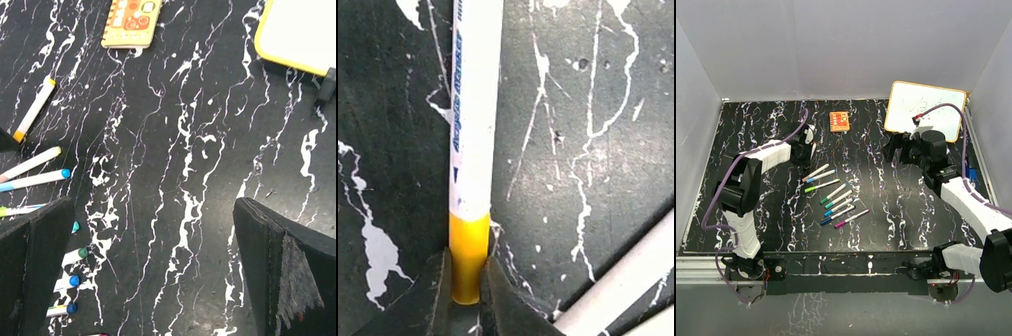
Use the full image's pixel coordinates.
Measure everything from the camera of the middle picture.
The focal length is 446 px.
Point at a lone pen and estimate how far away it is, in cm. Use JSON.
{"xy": [476, 78], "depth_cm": 12.6}
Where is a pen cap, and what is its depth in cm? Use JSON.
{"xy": [467, 248], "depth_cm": 13.8}
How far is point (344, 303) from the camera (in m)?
0.154
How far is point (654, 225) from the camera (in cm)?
14.9
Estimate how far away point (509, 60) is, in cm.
12.8
